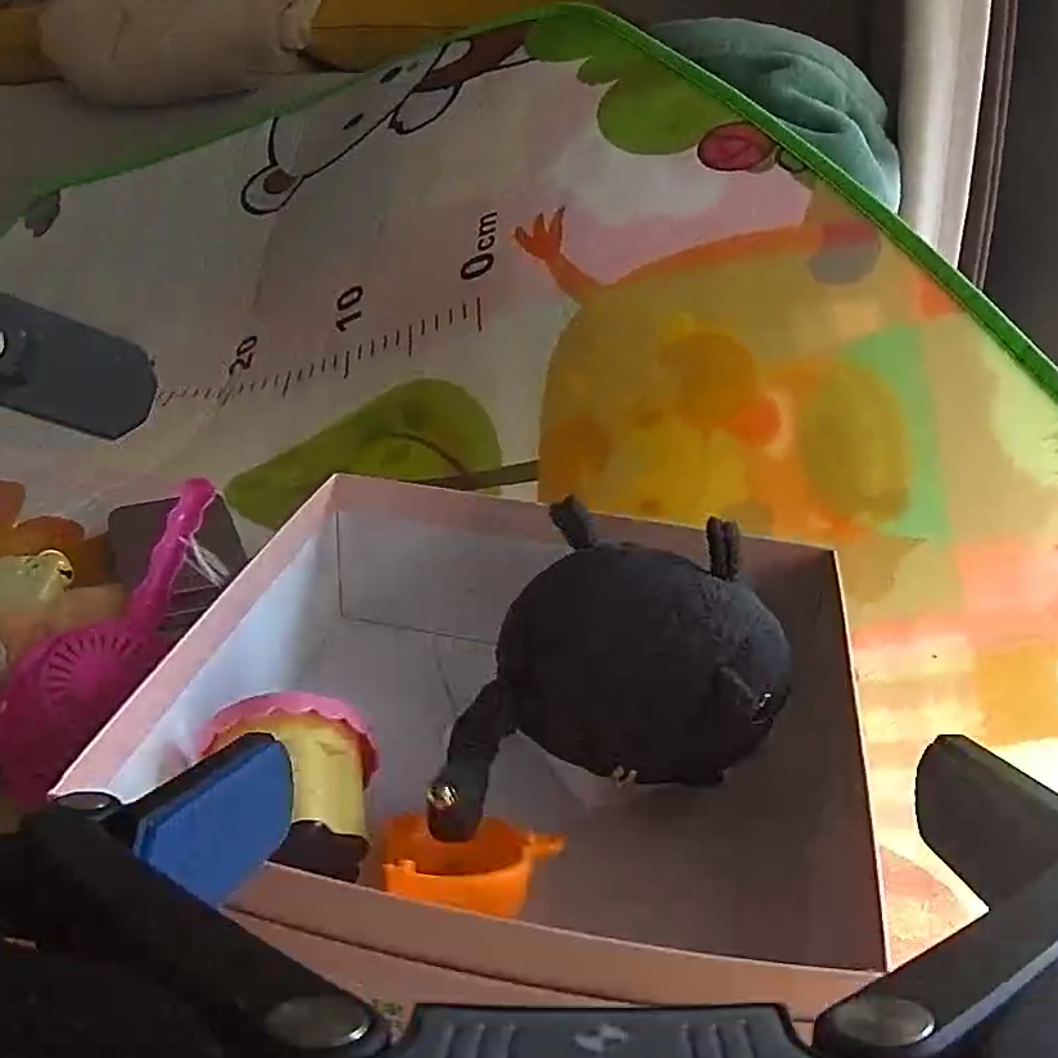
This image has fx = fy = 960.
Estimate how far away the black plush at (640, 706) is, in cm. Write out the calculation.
Physical size ≈ 8.1 cm
Opposite edges: (496, 641), (750, 757)
Size in pixels = √((750 - 496)² + (757 - 641)²) = 279 px
Depth = focal length · physical size / size in pixels = 960 · 8.1 / 279 = 27.9 cm
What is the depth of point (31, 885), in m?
0.08
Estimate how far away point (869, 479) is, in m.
0.42
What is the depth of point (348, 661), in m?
0.36
